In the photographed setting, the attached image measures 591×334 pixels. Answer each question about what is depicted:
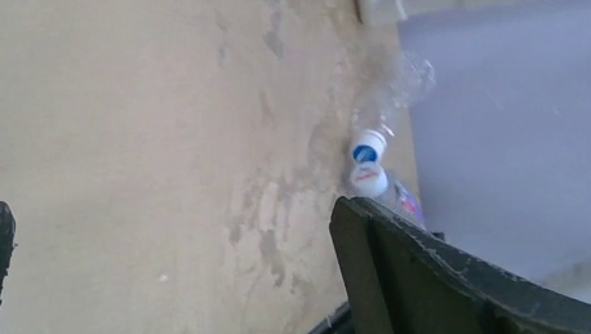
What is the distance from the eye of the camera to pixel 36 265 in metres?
0.250

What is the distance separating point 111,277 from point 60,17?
0.141m

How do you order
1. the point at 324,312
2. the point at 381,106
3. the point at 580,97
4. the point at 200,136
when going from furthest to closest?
the point at 580,97
the point at 381,106
the point at 324,312
the point at 200,136

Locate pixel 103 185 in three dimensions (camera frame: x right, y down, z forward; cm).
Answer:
(-10.4, 1.0, 29.0)

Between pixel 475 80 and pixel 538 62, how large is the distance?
79mm

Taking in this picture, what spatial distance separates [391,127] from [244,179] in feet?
0.791

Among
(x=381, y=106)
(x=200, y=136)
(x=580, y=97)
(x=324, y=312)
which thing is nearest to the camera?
(x=200, y=136)

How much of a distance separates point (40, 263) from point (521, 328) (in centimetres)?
23.3

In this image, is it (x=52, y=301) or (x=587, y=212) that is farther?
(x=587, y=212)

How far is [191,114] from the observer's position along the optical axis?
0.362 meters

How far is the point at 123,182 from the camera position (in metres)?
0.303

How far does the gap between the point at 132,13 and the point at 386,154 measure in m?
0.433

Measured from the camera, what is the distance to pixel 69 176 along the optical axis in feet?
0.885

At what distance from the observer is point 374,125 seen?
0.589 meters

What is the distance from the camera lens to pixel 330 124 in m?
0.555

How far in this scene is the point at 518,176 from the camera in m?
0.790

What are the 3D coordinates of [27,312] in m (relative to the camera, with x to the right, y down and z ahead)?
(-0.123, 0.067, 0.246)

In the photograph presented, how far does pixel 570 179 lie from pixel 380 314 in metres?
0.719

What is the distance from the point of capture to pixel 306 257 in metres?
0.492

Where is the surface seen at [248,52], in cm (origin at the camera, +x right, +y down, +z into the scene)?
(-3.8, -9.0, 42.9)

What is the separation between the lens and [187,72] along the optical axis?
360mm
